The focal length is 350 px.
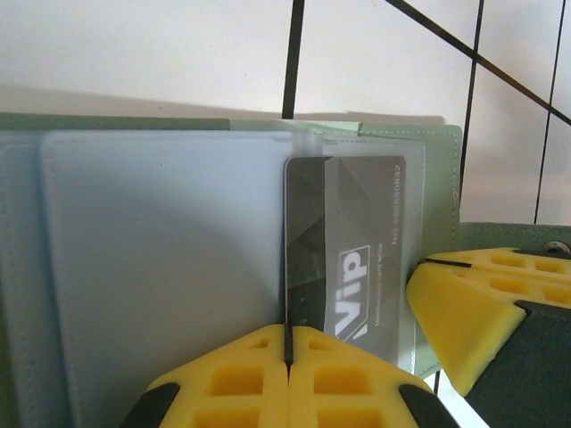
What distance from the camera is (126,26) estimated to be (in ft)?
0.233

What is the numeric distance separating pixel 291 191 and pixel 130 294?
0.045 m

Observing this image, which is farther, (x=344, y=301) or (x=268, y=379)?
(x=344, y=301)

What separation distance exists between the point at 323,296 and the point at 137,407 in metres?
0.058

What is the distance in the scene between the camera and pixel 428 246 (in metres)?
0.139

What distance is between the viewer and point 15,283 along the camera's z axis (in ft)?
0.191

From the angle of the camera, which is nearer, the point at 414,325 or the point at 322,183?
the point at 322,183

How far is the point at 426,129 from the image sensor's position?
0.435ft

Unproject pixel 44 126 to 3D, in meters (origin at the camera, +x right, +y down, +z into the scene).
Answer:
(-0.043, -0.016, 0.062)

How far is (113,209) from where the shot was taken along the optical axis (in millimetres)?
66

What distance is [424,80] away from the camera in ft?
0.439

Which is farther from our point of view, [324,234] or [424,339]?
[424,339]

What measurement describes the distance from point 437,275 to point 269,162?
7.2 cm

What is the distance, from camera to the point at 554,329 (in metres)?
0.089

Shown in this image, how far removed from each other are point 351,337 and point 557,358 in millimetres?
53

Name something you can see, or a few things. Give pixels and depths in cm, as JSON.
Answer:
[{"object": "black credit card", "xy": [357, 241], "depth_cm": 10.9}]

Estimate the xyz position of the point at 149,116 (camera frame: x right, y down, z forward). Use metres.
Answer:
(-0.029, -0.021, 0.075)

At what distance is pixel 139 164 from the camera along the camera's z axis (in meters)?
0.069
